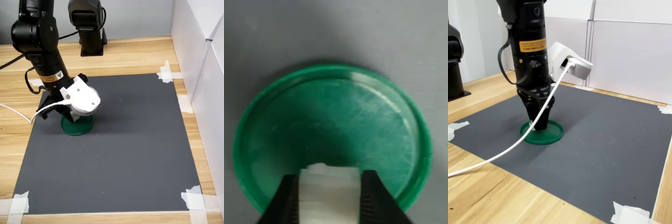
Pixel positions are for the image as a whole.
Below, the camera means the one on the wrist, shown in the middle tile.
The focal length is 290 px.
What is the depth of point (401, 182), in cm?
14.1
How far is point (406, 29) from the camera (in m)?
0.119
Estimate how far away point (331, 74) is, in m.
0.126
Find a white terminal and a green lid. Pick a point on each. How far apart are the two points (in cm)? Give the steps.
White terminal: at (328, 198), depth ≈ 11.3 cm
Green lid: at (373, 125), depth ≈ 13.2 cm
Difference in the image plane ≈ 3.5 cm
Depth difference = 13.2 - 11.3 = 1.9 cm
Straight-line distance = √(difference in the image plane² + depth difference²) = √(3.5² + 1.9²) = 4.0 cm
